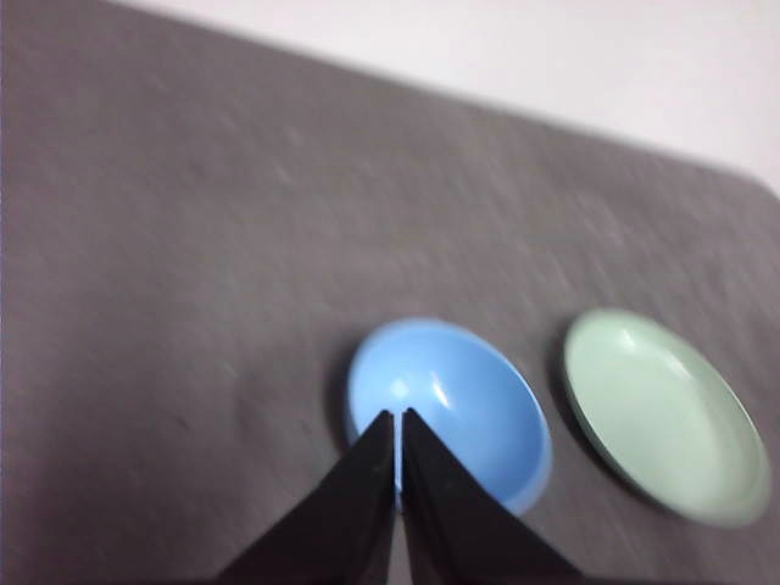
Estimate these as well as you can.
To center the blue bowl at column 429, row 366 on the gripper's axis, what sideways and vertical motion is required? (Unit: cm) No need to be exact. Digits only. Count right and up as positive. (2, -12)
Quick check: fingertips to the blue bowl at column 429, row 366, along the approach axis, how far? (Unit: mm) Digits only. 250
